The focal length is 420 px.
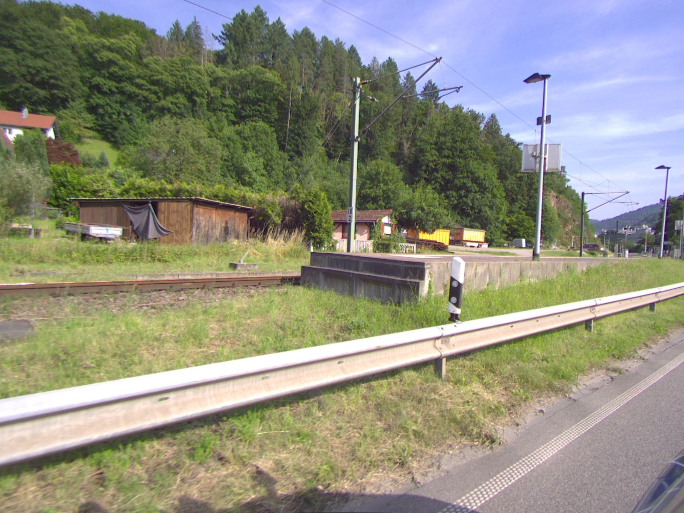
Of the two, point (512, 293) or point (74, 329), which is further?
point (512, 293)

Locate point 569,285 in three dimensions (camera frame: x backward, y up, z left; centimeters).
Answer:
(-892, -59, -478)

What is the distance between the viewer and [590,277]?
11176 mm

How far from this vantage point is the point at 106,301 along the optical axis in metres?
6.07

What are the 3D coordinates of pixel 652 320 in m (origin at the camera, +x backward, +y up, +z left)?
(-7.88, -1.15, -5.77)

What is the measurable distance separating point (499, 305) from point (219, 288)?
513 centimetres

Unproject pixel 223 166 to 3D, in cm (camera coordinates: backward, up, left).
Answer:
(-7315, 1503, 2040)

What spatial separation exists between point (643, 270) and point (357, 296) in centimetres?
1116

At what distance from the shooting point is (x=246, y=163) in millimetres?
72553

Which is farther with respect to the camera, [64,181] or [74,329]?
[64,181]

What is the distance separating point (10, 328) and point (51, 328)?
546 millimetres

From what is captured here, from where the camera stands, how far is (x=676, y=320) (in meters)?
8.68

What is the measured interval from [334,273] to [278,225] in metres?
18.4

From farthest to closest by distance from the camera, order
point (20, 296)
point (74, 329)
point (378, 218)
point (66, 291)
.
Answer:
point (378, 218), point (66, 291), point (20, 296), point (74, 329)

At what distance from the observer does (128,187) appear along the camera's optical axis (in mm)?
29276

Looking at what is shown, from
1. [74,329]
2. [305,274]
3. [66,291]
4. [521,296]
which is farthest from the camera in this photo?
[305,274]

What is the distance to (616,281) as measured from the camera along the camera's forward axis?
11.3 m

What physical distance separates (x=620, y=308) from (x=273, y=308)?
5.86 metres

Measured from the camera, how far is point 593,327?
6.78 m

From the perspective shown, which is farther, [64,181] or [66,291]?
[64,181]

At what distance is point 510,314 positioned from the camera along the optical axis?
6844mm

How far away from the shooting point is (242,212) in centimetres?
2471

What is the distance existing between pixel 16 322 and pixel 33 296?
58.1 inches
